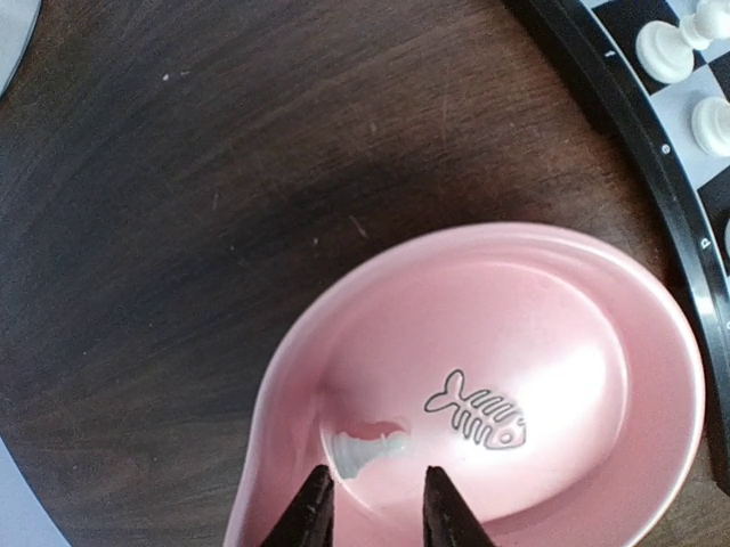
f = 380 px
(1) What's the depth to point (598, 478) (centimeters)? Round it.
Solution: 11 centimeters.
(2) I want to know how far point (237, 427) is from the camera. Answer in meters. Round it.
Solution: 0.14 meters.
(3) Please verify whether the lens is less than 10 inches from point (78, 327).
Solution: Yep.
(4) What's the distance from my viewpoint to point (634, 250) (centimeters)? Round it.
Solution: 11 centimeters.
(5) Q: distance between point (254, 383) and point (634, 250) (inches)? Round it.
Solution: 6 inches.
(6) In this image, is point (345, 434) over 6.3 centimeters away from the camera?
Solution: Yep.
